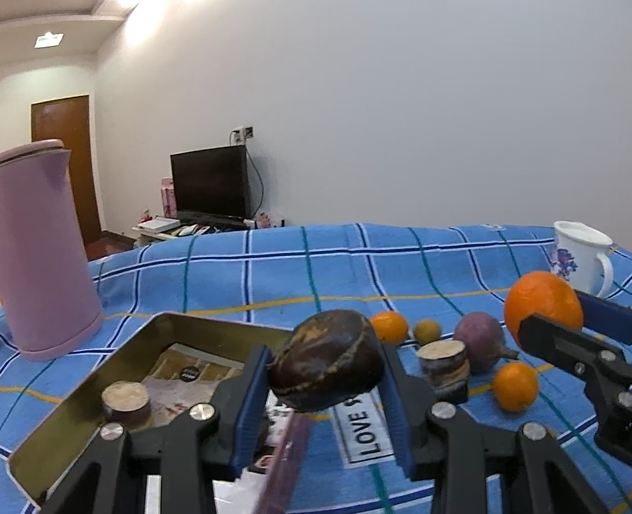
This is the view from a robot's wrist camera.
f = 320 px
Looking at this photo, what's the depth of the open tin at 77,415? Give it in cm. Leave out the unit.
14.7
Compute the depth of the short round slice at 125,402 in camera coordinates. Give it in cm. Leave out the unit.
16.1
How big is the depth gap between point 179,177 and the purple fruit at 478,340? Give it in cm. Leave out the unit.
184.1
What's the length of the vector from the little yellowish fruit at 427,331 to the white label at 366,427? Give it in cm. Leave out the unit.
11.8
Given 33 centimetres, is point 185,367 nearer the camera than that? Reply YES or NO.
YES.
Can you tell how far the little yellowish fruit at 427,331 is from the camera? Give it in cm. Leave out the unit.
27.2
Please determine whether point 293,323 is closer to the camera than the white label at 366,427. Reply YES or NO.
NO.
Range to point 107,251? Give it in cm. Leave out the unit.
310.6
